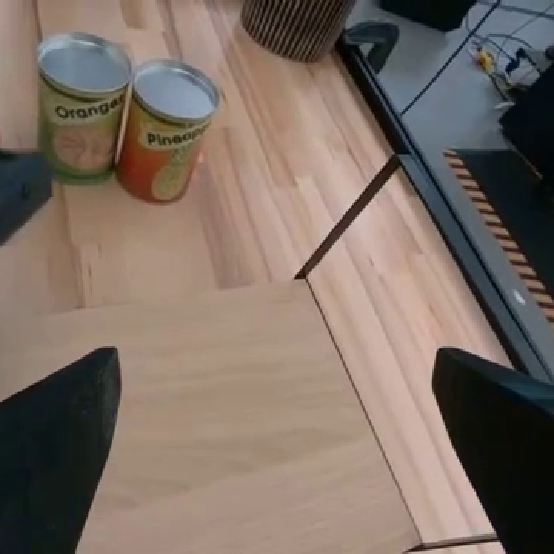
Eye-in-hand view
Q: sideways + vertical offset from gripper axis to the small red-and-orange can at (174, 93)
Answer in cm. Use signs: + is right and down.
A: [-5.9, -5.7]
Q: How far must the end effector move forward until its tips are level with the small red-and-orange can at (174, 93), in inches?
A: 12.3
